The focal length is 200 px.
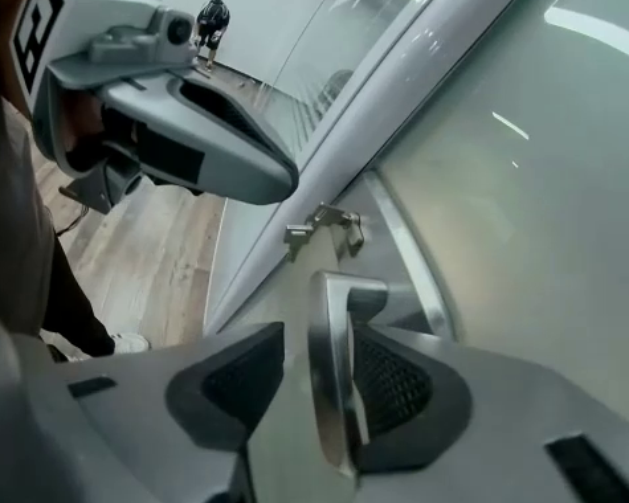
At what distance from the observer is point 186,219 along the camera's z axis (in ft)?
3.454

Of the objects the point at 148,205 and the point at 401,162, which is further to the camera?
the point at 148,205

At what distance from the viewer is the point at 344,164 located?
19.4 cm

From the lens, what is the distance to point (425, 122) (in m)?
0.148

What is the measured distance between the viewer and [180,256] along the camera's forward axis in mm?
929

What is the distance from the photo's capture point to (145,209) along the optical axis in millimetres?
930

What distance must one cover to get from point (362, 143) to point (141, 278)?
1061mm

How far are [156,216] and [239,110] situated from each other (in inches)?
47.73

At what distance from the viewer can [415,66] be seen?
0.113m

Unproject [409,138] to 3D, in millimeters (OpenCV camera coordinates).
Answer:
(94, -108, 164)

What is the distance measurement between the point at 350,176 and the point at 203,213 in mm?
1191

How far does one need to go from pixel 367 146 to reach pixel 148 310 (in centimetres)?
100.9

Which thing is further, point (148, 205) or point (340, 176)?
point (148, 205)

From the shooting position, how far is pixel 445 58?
0.104m

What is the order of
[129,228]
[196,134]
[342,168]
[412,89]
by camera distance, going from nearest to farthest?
[196,134] → [412,89] → [342,168] → [129,228]

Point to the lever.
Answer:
[335, 403]

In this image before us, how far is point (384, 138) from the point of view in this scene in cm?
16.9

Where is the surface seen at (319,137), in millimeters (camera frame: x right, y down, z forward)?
(6, -125, 196)
